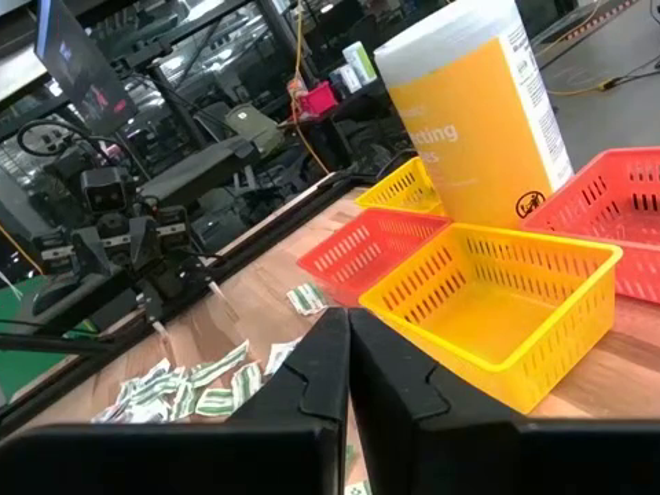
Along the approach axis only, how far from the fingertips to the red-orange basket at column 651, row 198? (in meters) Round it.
0.23 m.
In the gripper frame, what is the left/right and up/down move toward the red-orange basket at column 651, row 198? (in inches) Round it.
Right by 10 in and down by 1 in.
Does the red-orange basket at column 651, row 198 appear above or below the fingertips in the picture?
Above.
